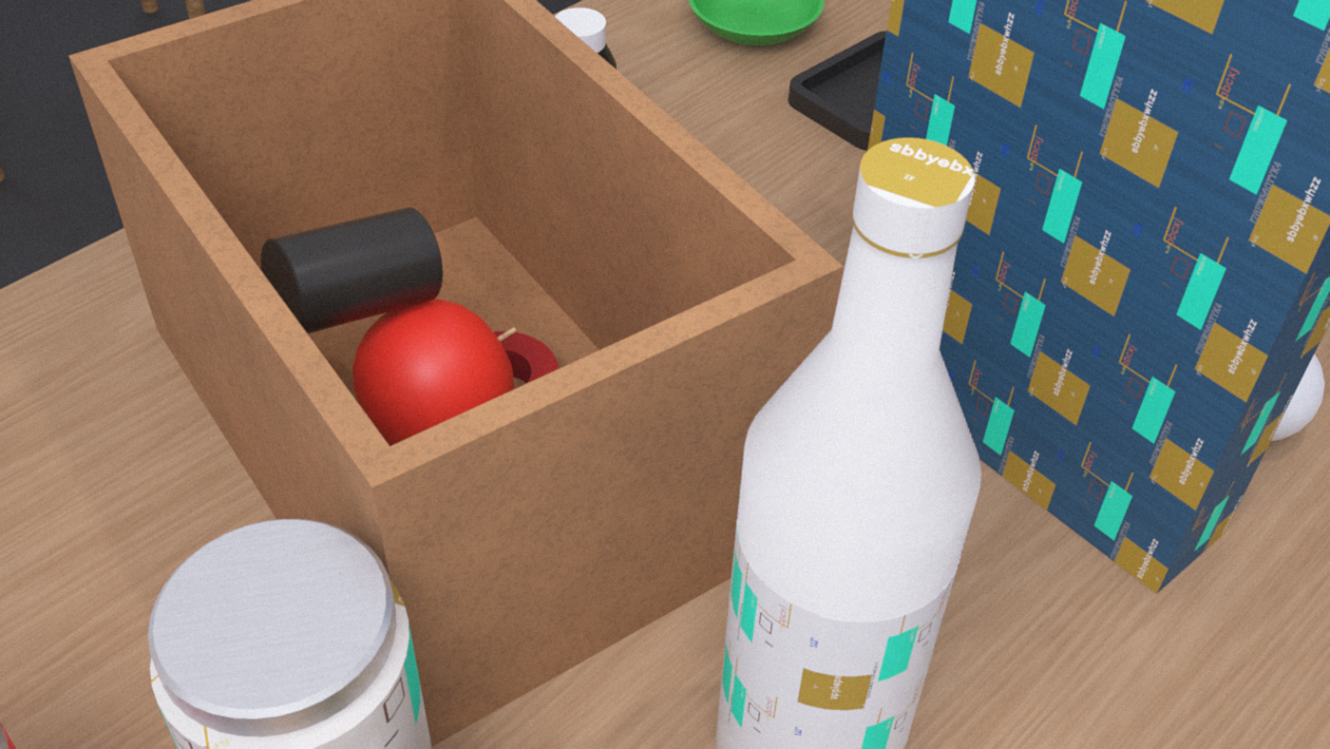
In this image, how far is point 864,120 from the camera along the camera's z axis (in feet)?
2.937

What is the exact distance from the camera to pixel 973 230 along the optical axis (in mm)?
628

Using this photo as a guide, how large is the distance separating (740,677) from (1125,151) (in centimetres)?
24.9

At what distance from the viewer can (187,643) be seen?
0.450 m

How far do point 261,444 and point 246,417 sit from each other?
0.050 feet

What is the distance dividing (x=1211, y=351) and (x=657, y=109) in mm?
249

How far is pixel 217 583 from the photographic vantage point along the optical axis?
0.466m

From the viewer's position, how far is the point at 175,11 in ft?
8.775

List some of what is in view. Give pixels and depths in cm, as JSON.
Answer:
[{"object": "bowl", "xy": [757, 19], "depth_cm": 97.3}, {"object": "jar", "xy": [286, 644], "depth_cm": 45.0}]

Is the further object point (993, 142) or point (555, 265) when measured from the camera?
point (555, 265)

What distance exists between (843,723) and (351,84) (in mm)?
409

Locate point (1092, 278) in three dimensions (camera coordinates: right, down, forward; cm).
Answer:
(17.8, -4.0, 58.6)

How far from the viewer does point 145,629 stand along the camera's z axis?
619 millimetres

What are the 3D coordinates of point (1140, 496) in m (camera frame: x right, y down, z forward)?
(0.211, 0.054, 0.624)

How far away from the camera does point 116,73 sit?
2.035ft

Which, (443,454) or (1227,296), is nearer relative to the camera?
(443,454)

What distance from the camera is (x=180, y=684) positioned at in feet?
1.440

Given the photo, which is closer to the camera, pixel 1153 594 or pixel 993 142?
pixel 993 142
